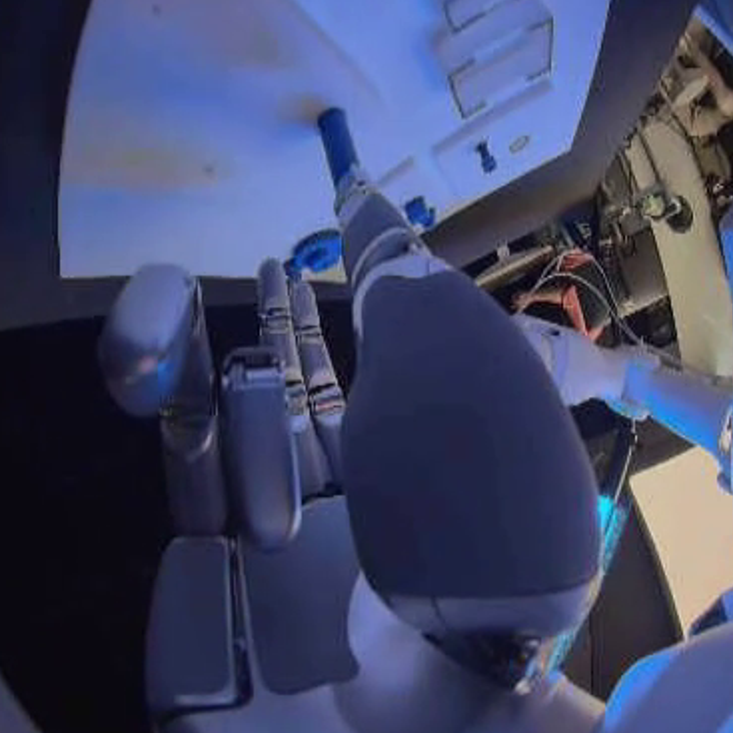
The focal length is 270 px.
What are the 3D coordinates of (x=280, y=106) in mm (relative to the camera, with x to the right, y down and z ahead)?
(-48, -111, 113)

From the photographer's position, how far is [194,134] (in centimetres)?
10.3

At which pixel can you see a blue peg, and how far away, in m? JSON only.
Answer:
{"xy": [334, 140], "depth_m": 0.118}

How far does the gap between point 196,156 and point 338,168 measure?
0.086m

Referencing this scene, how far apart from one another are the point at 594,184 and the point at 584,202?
0.372 ft

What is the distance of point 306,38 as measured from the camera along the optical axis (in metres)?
0.083

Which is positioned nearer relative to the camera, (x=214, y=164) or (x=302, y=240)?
(x=214, y=164)

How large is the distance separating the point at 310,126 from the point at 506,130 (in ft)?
0.557

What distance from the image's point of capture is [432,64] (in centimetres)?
11.3

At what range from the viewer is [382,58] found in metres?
0.104

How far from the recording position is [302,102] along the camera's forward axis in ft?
0.381

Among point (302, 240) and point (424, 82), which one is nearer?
point (424, 82)

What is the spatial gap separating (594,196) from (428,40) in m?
0.644

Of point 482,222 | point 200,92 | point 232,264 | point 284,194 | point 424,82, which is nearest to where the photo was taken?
point 200,92

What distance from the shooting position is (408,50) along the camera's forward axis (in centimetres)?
10.2

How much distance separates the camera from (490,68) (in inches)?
4.05

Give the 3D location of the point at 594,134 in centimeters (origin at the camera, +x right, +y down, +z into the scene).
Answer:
(29.6, -23.2, 21.4)

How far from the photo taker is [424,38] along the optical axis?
0.316ft
